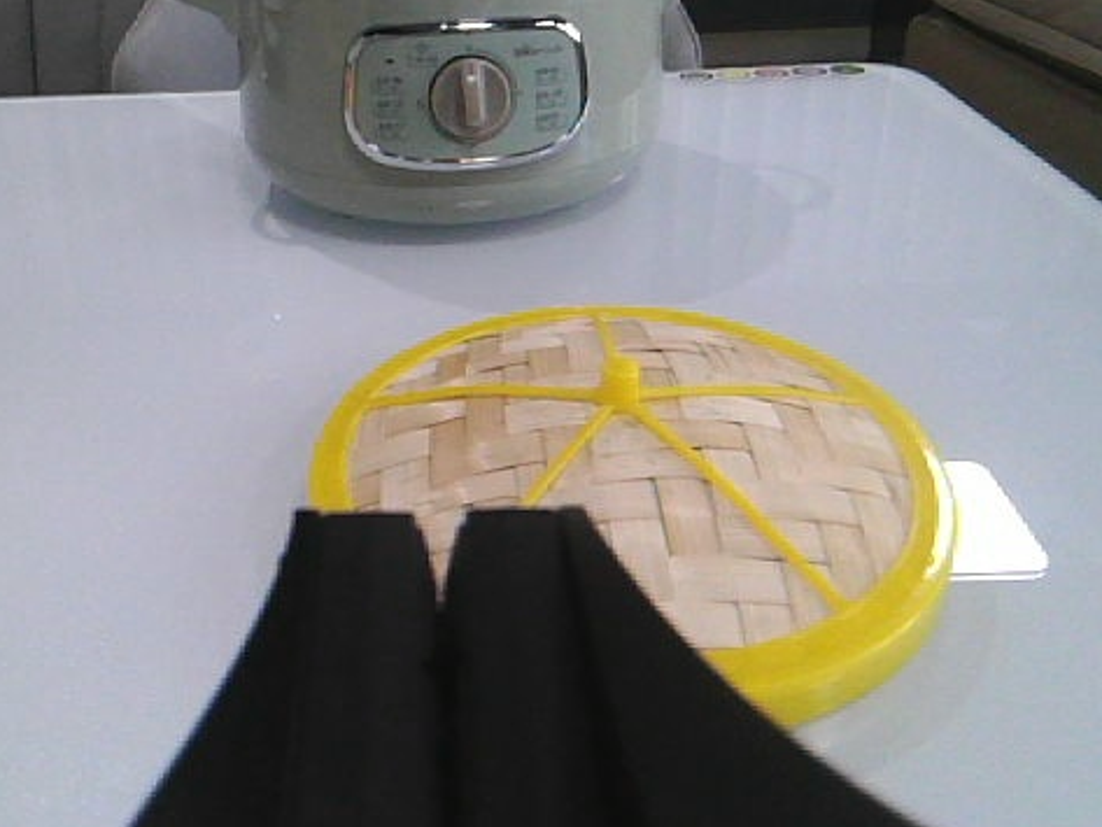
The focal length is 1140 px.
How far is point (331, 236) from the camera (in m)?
0.63
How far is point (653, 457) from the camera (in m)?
0.37
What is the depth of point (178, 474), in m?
0.44
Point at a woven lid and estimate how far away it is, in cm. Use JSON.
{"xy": [646, 464], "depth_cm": 36.9}
